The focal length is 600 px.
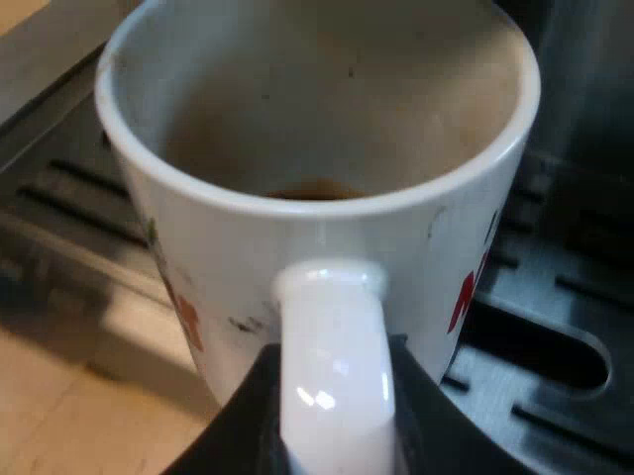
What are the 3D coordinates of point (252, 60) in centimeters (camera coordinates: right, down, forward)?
(-1.9, -4.9, 15.8)

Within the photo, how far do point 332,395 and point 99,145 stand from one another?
0.190m

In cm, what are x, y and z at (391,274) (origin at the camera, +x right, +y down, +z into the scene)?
(1.2, 0.5, 11.0)

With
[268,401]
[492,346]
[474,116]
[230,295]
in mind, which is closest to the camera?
[268,401]

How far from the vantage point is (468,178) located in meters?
0.103

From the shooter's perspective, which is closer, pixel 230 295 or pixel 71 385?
pixel 230 295

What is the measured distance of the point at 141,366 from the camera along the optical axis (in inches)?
7.90

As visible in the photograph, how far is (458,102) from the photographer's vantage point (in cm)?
14.8

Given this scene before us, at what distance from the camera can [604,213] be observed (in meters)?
0.212

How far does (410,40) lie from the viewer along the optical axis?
149mm

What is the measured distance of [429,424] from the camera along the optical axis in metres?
0.078

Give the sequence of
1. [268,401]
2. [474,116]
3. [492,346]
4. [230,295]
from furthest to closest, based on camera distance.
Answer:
[492,346] → [474,116] → [230,295] → [268,401]

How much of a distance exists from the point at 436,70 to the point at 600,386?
0.334ft

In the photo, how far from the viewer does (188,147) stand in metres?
0.158

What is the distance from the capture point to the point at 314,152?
185mm

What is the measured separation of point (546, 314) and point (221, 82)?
120 mm

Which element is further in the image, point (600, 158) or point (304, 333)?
point (600, 158)

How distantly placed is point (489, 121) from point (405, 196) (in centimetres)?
4.7

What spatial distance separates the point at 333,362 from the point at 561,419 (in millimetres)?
105

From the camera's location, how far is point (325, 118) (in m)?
0.176

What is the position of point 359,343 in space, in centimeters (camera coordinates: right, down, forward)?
(0.5, 1.5, 9.3)

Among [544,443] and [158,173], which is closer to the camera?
[158,173]

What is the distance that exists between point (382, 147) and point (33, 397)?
16.8cm
